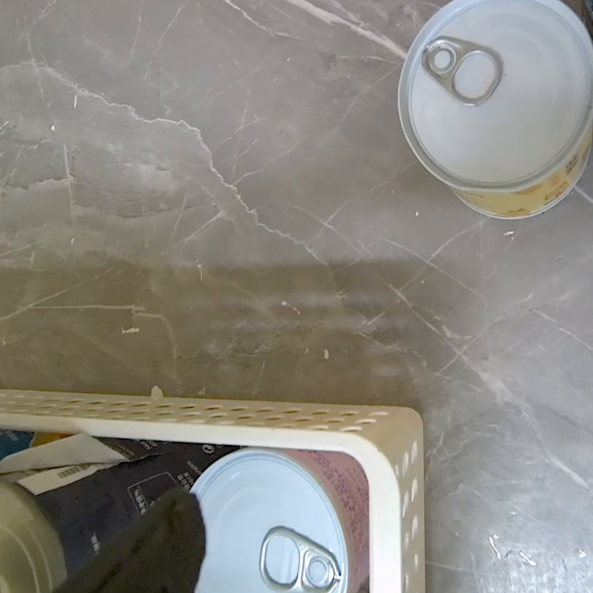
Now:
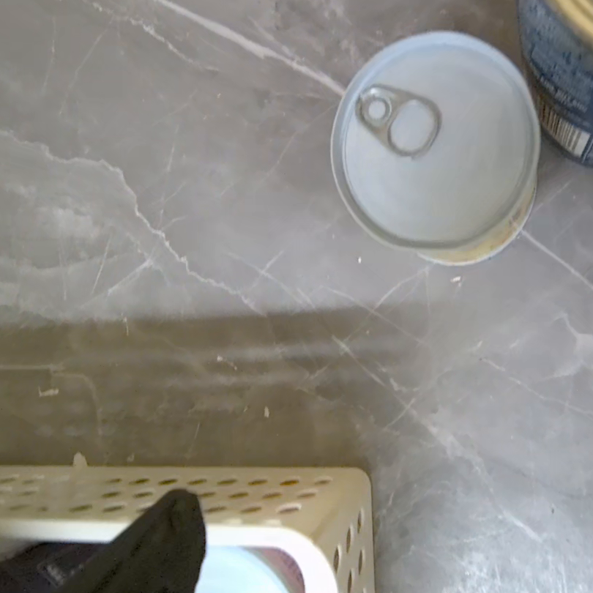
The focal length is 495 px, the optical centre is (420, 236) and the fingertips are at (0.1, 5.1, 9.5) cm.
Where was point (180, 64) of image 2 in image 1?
[254, 31]
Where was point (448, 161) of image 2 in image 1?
[509, 107]
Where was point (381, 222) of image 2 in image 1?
[444, 165]
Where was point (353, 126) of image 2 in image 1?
[419, 75]
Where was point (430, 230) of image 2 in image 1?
[490, 173]
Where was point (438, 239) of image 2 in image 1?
[498, 180]
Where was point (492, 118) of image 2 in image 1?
[552, 66]
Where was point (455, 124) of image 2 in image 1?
[516, 72]
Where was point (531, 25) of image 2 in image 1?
out of view
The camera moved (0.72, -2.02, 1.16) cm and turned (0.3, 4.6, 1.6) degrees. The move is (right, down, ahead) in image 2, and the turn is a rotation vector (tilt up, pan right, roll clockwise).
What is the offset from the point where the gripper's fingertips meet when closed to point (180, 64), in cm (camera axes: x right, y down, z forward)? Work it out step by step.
In image 1: (254, 31)
Lens distortion: small, but non-square pixels can throw off triangulation
Depth by eye ~ 27.3 cm
Right of the camera ~ -13.3 cm
Down from the camera ~ -8.9 cm
Offset = (right, down, depth) - fingertips = (-13.3, -8.9, 27.3) - (0.1, 5.1, 9.5) = (-13.4, -14.0, 17.8) cm
Between the fingers? no
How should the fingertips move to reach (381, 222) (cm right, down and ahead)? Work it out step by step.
In image 1: (444, 165)
Lens distortion: small
Without the rotation = (444, 165) rotated by (-0.3, -4.6, -1.6) degrees = (402, 168)
Shift in y = 168 - 222 = -54 px
Pixels from centre = 168 - 236 = -68 px
Depth = (focal length * move down - pixels from centre * move ahead) / shift = (495 * (-2.02) - (-68) * 1.16) / (-54) = (-999.9 - (-78.88)) / (-54) = -921.02 / (-54) = 17.1 cm
Right of the camera = (x - centre x) * depth / focal length = (381 - 420) * 17.1 / 495 = -1.3 cm
Down from the camera = (y - centre y) * depth / focal length = (222 - 236) * 17.1 / 495 = -0.5 cm
Offset = (right, down, depth) - fingertips = (-1.3, -0.5, 17.1) - (0.1, 5.1, 9.5) = (-1.4, -5.6, 7.6) cm
Between the fingers? no
